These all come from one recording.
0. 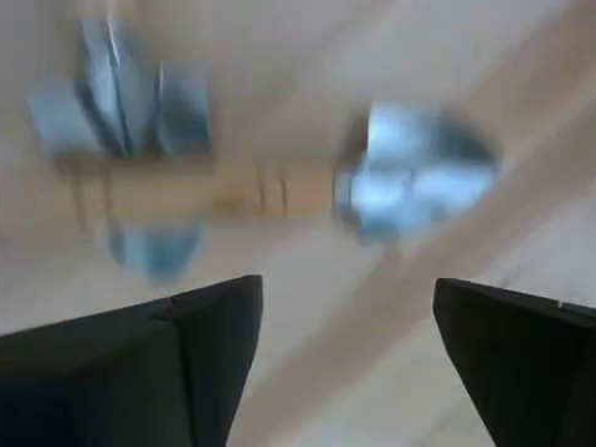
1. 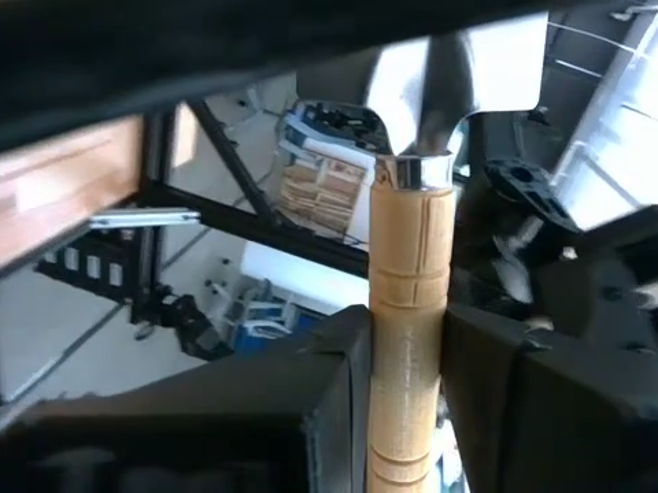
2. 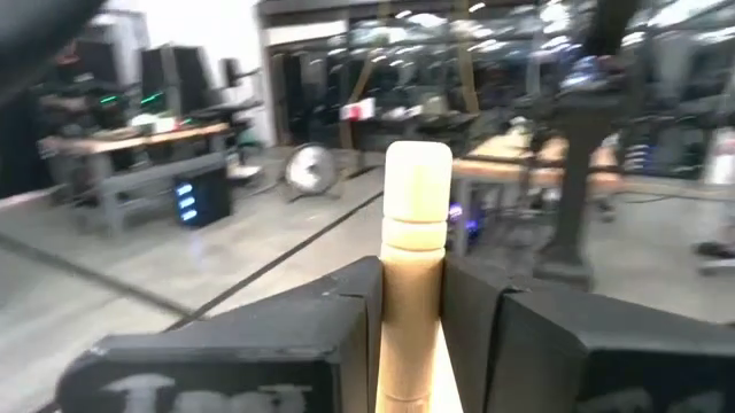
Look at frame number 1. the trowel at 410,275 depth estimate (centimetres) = 9.3
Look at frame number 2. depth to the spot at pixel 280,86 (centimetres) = 526.3
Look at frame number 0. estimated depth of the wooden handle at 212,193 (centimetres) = 13.0
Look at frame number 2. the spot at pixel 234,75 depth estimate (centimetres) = 443.8
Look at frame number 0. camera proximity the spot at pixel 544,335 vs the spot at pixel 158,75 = spot at pixel 544,335
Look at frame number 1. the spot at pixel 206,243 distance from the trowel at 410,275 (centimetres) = 368.2
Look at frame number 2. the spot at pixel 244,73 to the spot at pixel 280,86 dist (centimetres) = 72.6
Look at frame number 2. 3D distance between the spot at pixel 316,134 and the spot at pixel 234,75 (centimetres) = 131.1
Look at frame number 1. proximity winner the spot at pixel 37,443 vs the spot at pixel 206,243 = spot at pixel 37,443
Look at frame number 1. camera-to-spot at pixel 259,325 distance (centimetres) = 460.1
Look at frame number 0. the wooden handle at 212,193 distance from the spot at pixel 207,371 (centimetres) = 6.8
